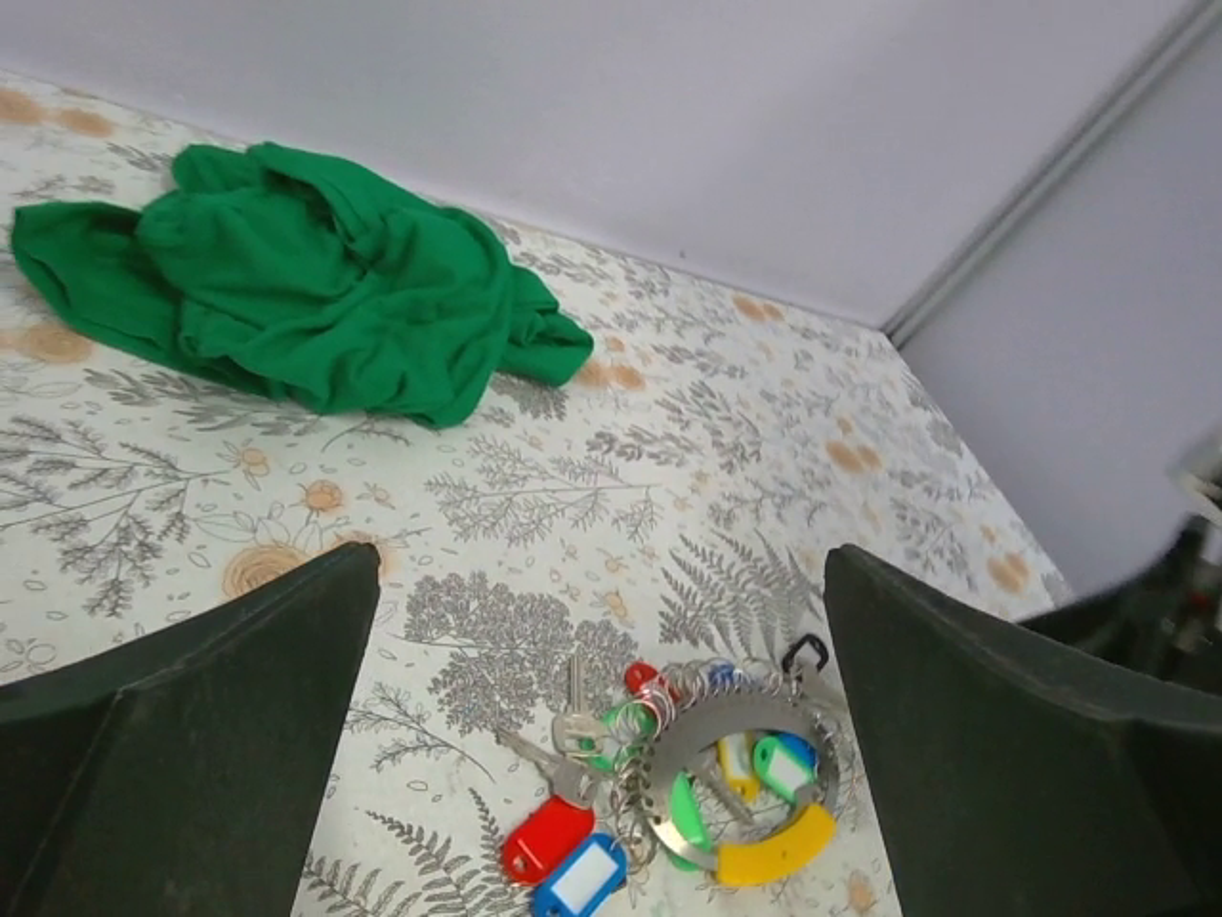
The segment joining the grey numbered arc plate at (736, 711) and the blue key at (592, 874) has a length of 131mm.
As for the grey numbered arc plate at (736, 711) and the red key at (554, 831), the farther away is the grey numbered arc plate.
